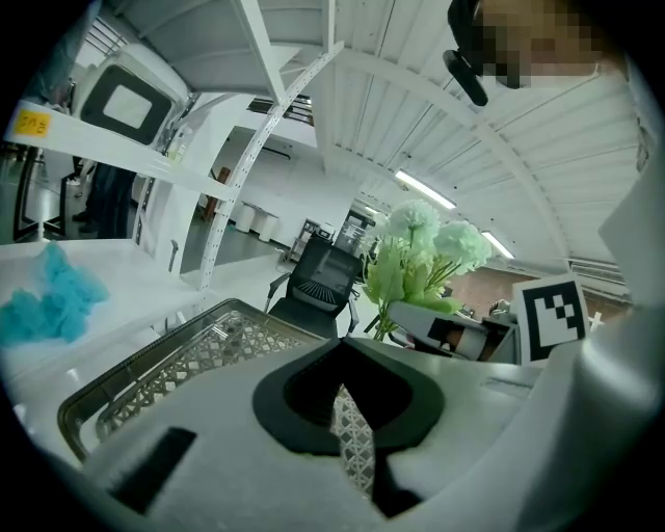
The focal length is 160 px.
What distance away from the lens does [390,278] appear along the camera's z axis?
0.583 ft

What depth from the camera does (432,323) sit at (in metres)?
0.121

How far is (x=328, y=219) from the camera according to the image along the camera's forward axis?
3.840 metres

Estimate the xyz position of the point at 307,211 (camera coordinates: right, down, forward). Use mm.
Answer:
(-688, -1333, 3720)

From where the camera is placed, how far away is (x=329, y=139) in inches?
92.58

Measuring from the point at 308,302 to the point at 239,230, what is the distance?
3072mm

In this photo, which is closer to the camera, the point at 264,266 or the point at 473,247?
the point at 473,247

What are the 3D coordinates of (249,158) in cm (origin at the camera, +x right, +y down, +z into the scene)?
(-30.9, -38.9, 46.5)

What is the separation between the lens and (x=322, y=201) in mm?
3743

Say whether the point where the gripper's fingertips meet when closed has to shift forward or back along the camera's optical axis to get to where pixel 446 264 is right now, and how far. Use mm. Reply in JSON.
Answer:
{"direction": "forward", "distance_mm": 37}

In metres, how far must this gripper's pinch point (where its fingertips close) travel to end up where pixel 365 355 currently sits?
0.032

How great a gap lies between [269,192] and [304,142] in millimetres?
1480

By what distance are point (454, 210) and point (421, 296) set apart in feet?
12.727

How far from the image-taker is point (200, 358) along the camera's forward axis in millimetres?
262

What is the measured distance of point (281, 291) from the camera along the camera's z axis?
7.085 ft

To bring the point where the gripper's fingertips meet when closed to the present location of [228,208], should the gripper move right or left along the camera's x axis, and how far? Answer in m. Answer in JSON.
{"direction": "left", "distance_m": 0.398}

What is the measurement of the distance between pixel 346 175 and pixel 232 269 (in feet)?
11.421

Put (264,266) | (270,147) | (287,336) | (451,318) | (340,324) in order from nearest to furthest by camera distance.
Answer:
1. (451,318)
2. (287,336)
3. (340,324)
4. (264,266)
5. (270,147)

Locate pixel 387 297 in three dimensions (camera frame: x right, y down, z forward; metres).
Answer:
(0.063, 0.039, 0.182)

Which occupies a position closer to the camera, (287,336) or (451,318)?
(451,318)

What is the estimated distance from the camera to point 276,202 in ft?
11.760

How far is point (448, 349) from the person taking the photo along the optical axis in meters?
0.107

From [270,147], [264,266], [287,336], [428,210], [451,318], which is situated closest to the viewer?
[451,318]

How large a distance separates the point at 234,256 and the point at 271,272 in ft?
2.966

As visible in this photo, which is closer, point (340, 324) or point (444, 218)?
point (340, 324)

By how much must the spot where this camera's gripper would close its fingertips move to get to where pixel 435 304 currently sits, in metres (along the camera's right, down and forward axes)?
(0.098, -0.012, 0.036)

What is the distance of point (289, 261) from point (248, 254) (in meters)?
1.491
